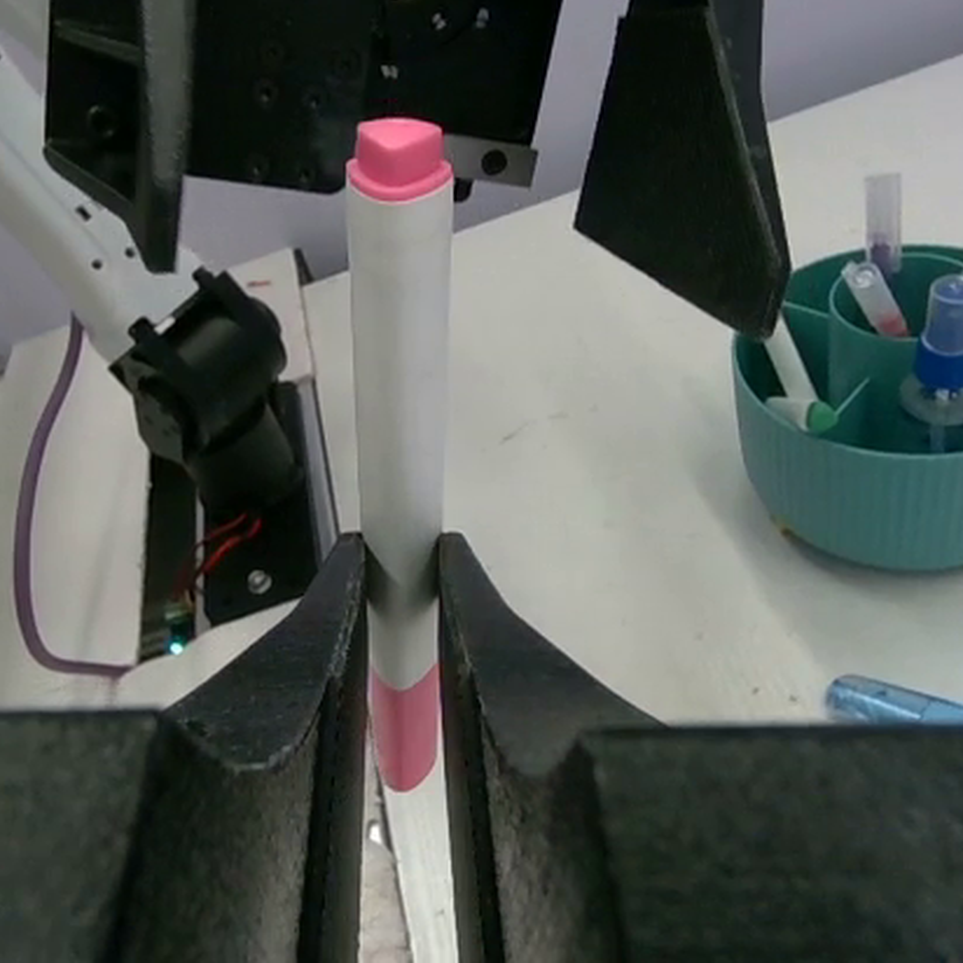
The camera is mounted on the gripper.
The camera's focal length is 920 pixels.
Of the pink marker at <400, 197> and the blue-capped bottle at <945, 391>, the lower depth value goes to the pink marker.
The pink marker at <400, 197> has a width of 0.5 inches.
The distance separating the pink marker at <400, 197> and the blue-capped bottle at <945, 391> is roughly 12.6 inches.
